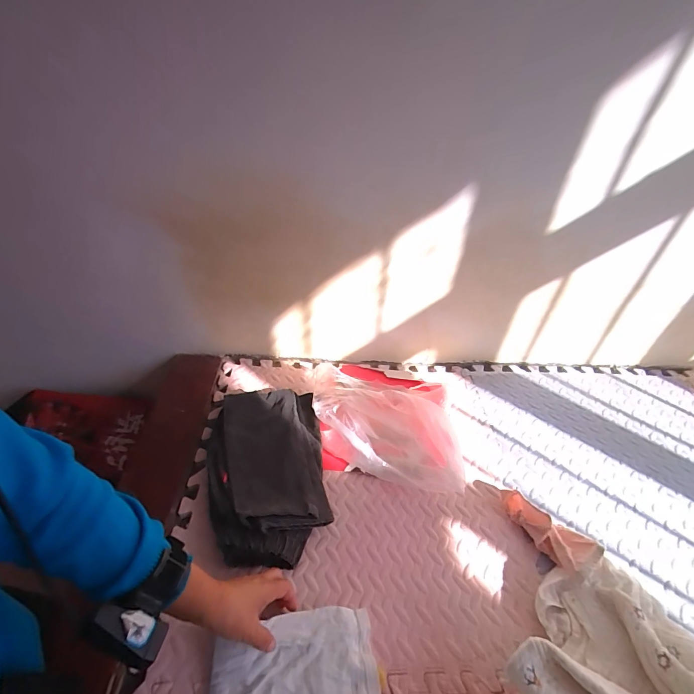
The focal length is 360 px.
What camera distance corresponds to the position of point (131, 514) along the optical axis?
0.363 metres

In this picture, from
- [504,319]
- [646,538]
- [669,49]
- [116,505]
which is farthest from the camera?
[504,319]

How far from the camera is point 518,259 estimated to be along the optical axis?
0.742m

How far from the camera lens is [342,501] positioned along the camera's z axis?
0.636m

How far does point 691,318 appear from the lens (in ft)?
2.822

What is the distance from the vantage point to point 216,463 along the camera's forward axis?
636 mm

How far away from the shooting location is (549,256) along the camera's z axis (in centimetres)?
74.0

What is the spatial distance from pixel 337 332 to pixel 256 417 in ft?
0.919

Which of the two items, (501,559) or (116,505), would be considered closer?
(116,505)

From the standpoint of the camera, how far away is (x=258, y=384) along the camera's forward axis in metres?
0.817

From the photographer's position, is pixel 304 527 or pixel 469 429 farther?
pixel 469 429

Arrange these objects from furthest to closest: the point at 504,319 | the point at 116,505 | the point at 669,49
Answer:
the point at 504,319 → the point at 669,49 → the point at 116,505

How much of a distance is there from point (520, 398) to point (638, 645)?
1.535 feet

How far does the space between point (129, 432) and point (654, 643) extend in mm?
1010

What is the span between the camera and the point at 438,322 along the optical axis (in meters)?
0.852

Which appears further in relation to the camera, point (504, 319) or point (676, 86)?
point (504, 319)

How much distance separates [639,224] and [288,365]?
78.2 cm

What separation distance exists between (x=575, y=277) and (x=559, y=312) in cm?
9.2

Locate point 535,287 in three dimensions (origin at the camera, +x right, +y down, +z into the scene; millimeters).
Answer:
(415, -130, 798)

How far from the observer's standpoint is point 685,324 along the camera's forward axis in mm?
869

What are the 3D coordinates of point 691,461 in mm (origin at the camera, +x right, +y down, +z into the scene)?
(710, 235, 748)

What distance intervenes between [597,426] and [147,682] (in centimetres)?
89.9

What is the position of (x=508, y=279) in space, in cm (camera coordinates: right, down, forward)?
(34.7, -14.5, 78.1)
